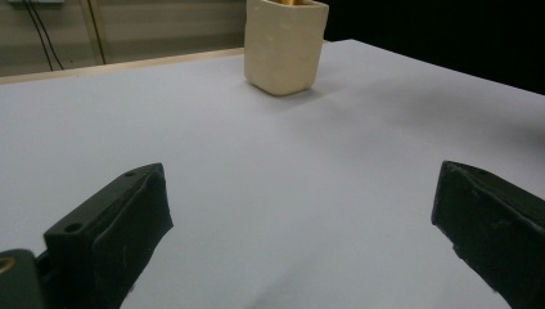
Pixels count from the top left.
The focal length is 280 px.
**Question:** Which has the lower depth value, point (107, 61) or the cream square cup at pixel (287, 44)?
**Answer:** cream square cup at pixel (287, 44)

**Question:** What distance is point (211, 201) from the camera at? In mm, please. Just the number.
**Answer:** 205

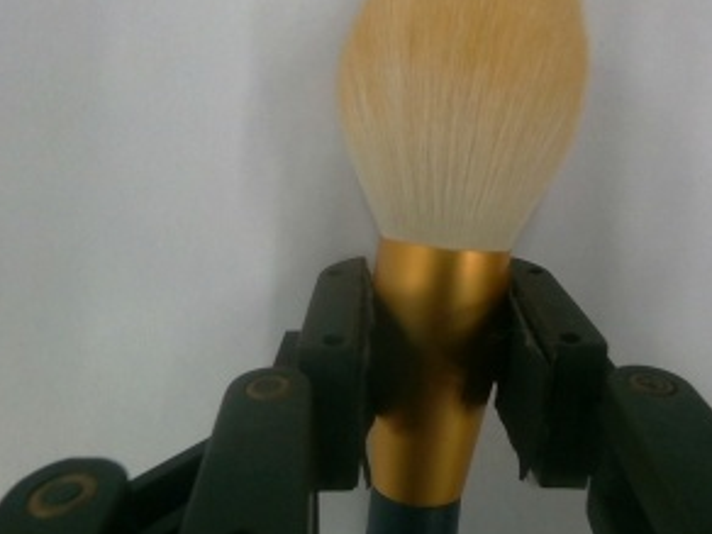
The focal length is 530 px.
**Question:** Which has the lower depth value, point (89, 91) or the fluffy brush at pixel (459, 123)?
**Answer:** fluffy brush at pixel (459, 123)

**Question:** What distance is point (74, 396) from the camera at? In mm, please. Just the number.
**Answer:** 107

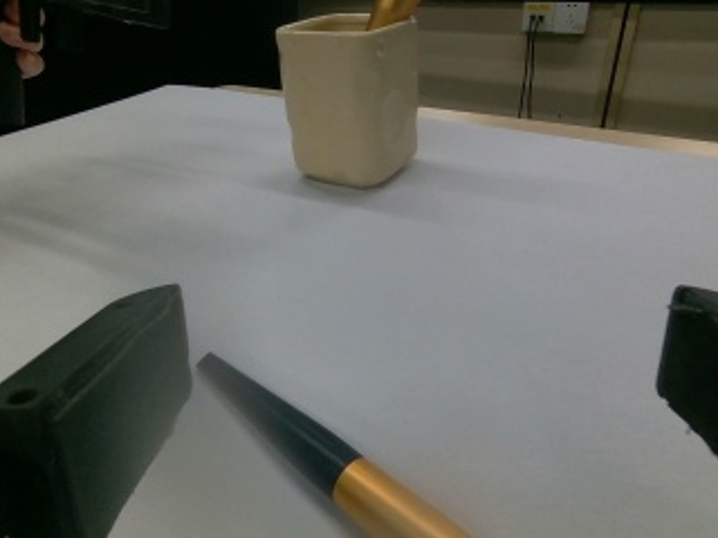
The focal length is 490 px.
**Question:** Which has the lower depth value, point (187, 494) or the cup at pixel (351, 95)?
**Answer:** point (187, 494)

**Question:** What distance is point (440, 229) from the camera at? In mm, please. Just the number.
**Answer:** 308

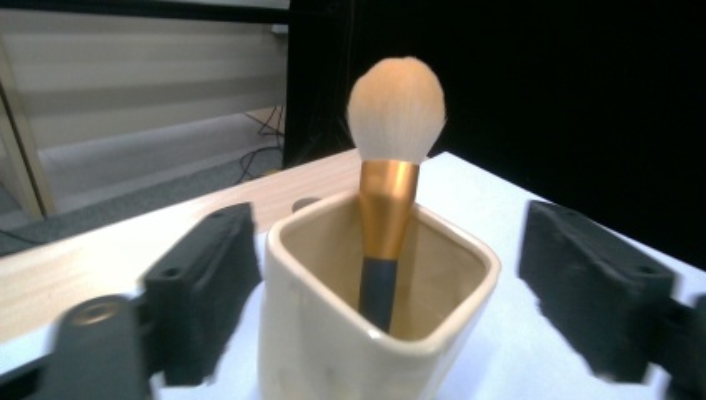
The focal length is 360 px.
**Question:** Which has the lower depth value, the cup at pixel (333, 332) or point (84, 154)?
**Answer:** cup at pixel (333, 332)

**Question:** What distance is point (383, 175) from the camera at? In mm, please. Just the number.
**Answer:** 166

